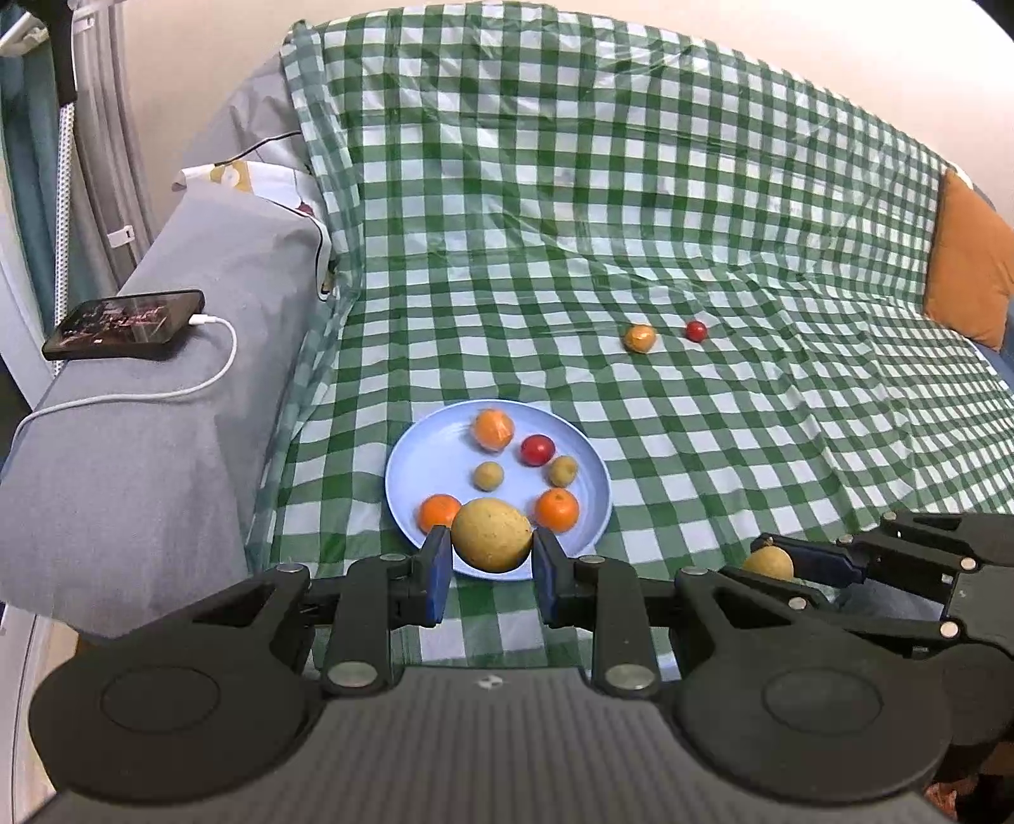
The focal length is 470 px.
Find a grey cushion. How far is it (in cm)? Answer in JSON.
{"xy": [189, 405], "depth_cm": 28.0}
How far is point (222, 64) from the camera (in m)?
0.589
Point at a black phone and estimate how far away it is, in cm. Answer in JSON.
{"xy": [127, 323], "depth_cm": 28.4}
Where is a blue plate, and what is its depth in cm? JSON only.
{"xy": [431, 462], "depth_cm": 42.7}
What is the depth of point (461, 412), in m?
0.462
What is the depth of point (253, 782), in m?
0.035
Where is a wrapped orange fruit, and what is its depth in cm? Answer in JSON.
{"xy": [639, 337], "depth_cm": 57.3}
